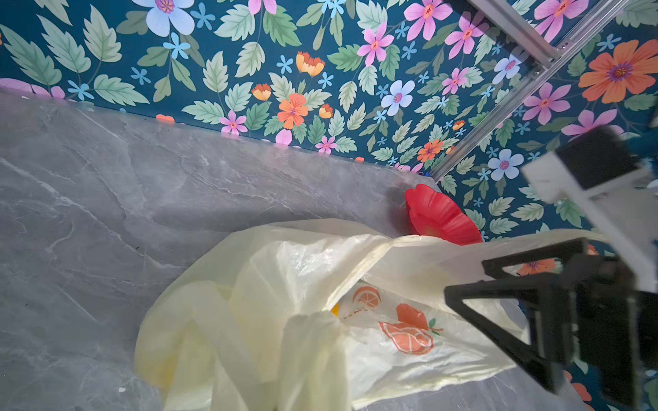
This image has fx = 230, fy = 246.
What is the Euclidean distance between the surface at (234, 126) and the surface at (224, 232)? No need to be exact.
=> about 266 mm
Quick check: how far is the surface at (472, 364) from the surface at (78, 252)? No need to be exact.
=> about 437 mm
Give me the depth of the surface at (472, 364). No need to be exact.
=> about 204 mm
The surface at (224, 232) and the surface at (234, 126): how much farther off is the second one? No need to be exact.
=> about 158 mm
